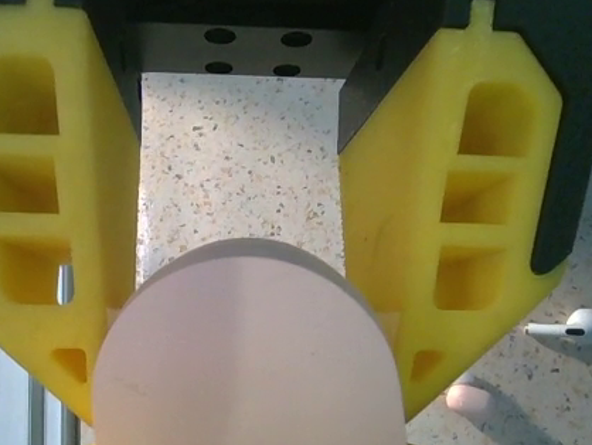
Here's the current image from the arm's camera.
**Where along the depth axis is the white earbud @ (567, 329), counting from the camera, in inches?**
10.1 inches

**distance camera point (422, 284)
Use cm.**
8.2 centimeters

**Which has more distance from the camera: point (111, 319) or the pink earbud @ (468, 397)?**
the pink earbud @ (468, 397)

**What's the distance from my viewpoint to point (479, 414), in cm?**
26.0 centimeters

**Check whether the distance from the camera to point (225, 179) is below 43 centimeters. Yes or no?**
yes

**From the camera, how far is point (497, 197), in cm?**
8.3 centimeters

